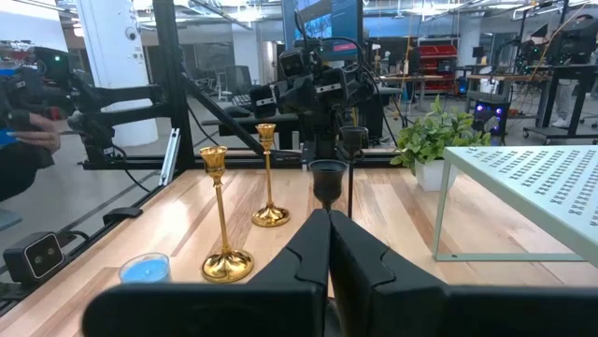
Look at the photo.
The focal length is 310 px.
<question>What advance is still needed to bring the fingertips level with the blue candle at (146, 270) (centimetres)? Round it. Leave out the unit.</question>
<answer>18</answer>
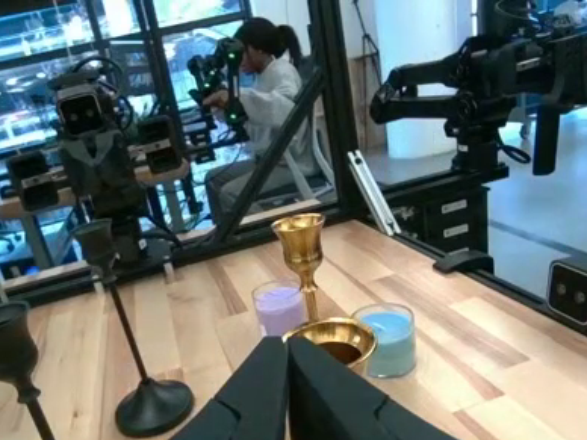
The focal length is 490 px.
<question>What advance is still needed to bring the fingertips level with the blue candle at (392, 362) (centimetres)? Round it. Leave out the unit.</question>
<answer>25</answer>
